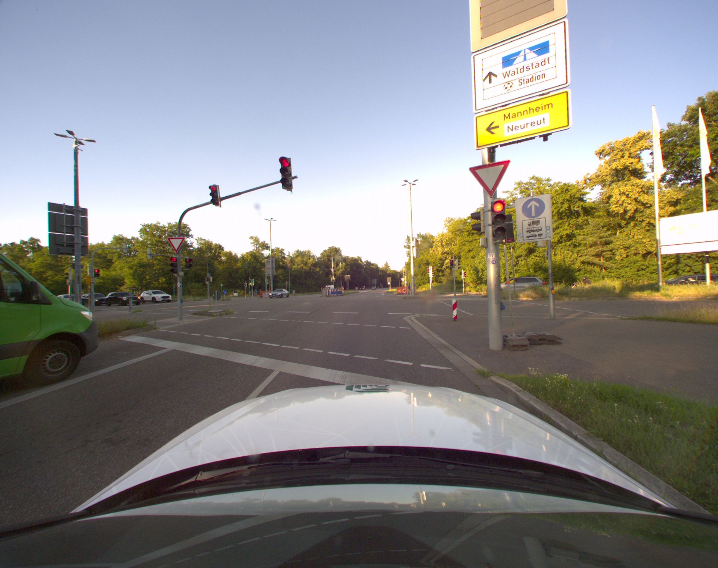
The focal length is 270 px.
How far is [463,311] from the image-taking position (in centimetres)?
1296

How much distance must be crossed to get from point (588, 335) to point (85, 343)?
1084 centimetres

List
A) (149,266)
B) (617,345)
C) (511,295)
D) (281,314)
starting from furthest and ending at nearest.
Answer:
(149,266)
(511,295)
(281,314)
(617,345)

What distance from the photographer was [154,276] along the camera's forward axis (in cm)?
6378

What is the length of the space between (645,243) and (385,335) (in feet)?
133

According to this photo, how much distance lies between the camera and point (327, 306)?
18.5m

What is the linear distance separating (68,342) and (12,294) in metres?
1.04

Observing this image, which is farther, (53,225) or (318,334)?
(53,225)

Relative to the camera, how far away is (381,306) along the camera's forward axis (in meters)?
16.7

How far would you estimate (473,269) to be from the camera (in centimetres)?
4284

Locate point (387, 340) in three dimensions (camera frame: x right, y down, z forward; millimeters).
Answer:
(608, 1519, 7095)

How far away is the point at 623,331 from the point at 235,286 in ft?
232

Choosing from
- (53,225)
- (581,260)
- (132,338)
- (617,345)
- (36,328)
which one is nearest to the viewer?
(36,328)

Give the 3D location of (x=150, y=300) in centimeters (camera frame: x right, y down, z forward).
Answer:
(-2744, 230, 3456)

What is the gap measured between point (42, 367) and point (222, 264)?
70.2m

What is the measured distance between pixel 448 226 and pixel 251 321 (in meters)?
62.5

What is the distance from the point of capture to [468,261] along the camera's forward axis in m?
49.8

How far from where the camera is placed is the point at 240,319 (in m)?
12.6

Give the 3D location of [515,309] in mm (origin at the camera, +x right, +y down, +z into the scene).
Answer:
(7275, 1283, 12926)

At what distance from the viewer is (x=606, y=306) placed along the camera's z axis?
1254 centimetres

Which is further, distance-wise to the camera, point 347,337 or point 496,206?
point 347,337

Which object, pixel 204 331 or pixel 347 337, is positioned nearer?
pixel 347 337

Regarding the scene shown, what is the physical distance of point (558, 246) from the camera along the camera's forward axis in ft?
136
